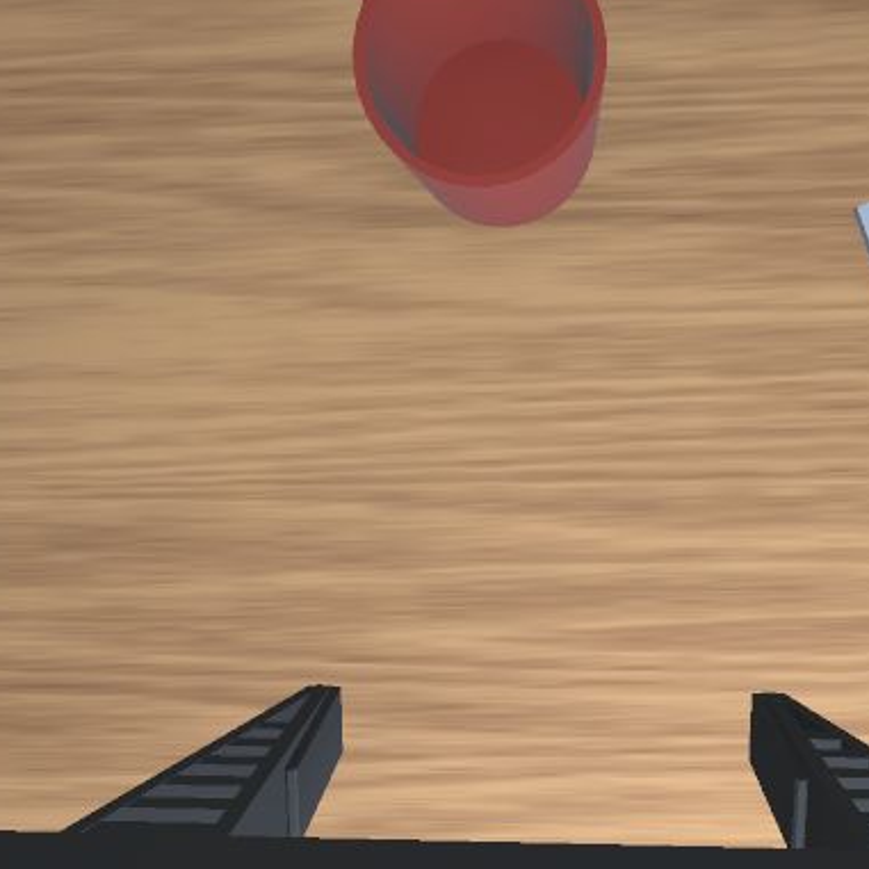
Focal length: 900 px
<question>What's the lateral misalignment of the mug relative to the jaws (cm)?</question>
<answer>left 2.5</answer>
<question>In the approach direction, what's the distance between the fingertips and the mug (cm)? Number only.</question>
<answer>18.7</answer>
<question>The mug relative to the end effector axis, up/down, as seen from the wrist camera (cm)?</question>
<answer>up 15.1</answer>
